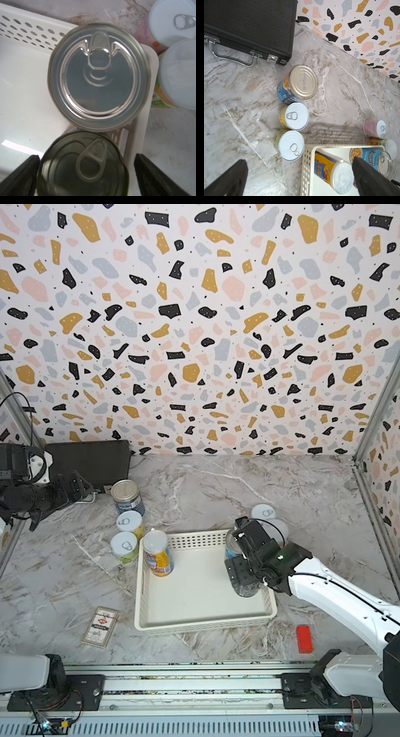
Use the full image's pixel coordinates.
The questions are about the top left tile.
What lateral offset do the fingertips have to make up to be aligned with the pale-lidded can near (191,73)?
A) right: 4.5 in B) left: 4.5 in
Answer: A
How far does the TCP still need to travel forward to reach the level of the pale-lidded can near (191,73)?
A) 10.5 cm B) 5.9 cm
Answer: B
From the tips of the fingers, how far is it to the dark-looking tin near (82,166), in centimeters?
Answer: 0.9 cm
